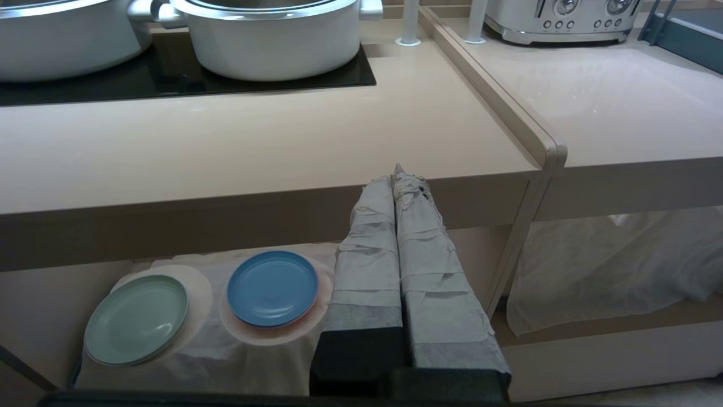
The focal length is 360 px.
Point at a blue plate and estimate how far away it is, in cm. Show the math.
Pixel: (272, 291)
Opposite edges: (229, 303), (316, 274)
Apparent size = sqrt((316 - 229)^2 + (303 - 274)^2) = 92 px
Actual size ≈ 18.7 cm
Depth = focal length * actual size / apparent size = 360 * 18.7 / 92 = 73.2 cm
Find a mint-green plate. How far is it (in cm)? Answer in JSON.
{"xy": [139, 315], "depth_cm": 73.0}
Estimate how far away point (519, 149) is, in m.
0.462
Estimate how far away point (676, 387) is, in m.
1.056
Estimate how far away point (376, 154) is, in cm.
45.4
